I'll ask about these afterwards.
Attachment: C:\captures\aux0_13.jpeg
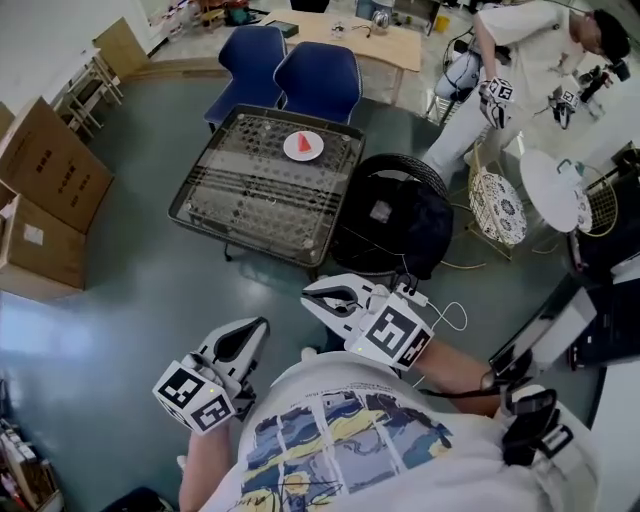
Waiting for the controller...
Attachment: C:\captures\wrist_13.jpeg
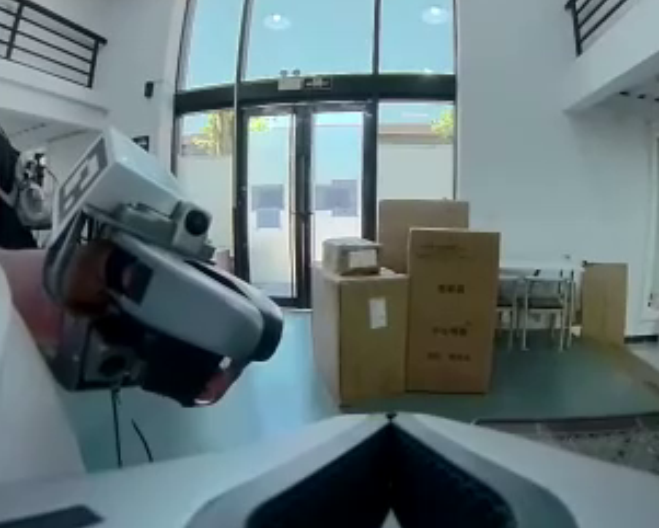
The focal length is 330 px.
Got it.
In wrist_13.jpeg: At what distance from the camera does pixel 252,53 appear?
Around 3.90 meters

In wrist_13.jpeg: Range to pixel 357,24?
Around 3.54 meters

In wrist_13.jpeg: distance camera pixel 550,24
Around 2.74 meters

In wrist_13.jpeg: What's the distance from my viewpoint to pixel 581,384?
Around 1.95 meters

